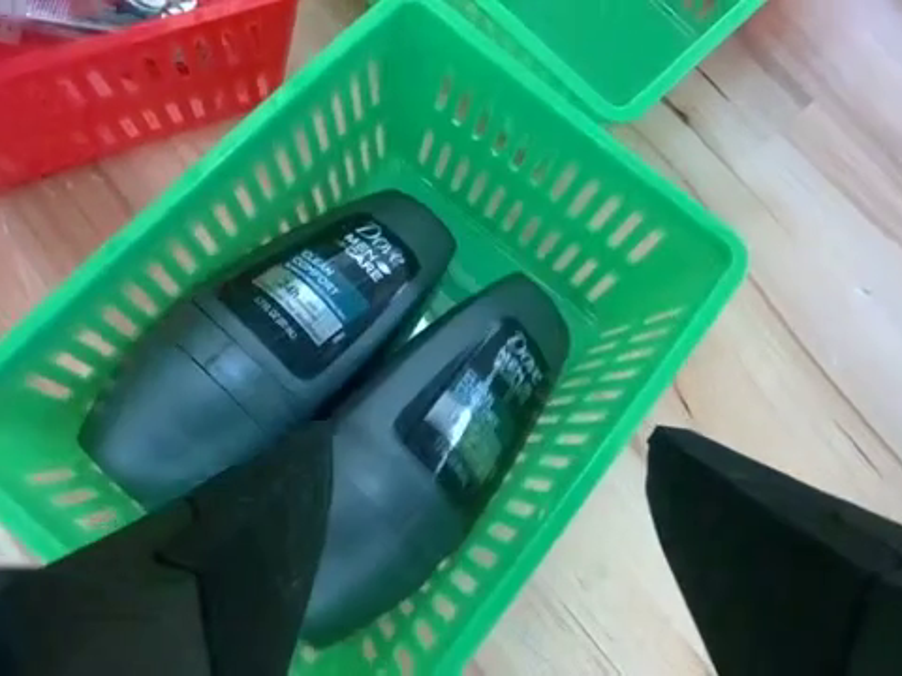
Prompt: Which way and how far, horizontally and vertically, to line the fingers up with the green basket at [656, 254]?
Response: Relative to where the gripper currently aims, the green basket at [656, 254] lies 48 mm right and 21 mm up.

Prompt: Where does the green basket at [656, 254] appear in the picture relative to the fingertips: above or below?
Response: In the picture, the green basket at [656, 254] is above the fingertips.

